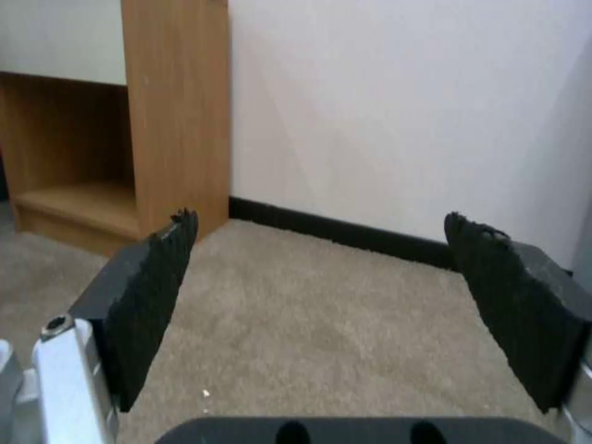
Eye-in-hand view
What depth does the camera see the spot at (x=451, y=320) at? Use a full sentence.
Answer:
The spot at (x=451, y=320) has a depth from the camera of 22.2 in.
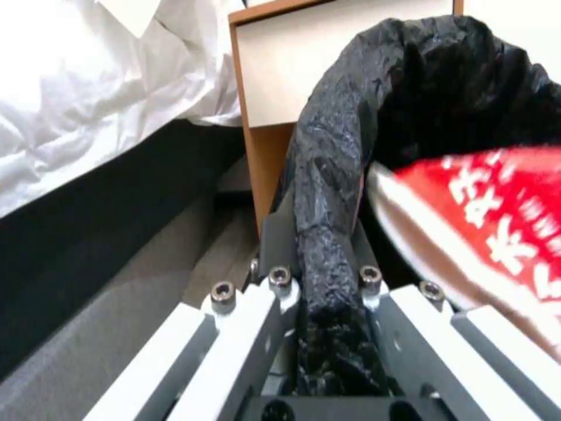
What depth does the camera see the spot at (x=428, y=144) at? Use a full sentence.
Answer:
The spot at (x=428, y=144) has a depth from the camera of 7.0 in.
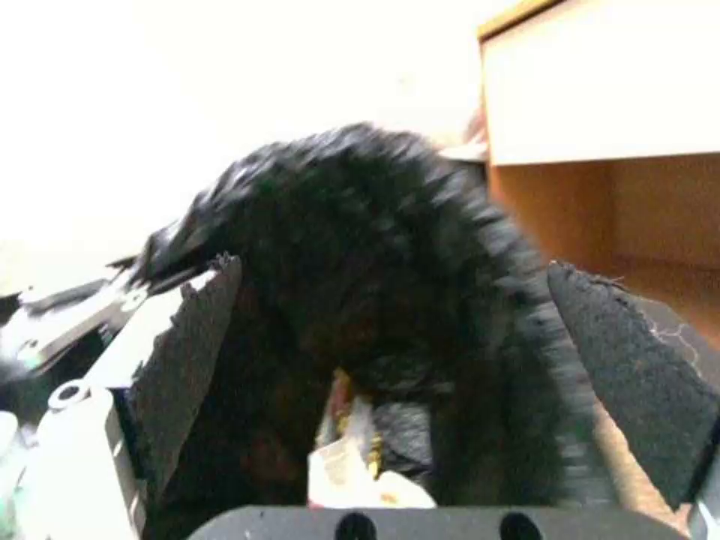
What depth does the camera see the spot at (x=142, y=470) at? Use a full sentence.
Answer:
The spot at (x=142, y=470) has a depth from the camera of 3.0 in.
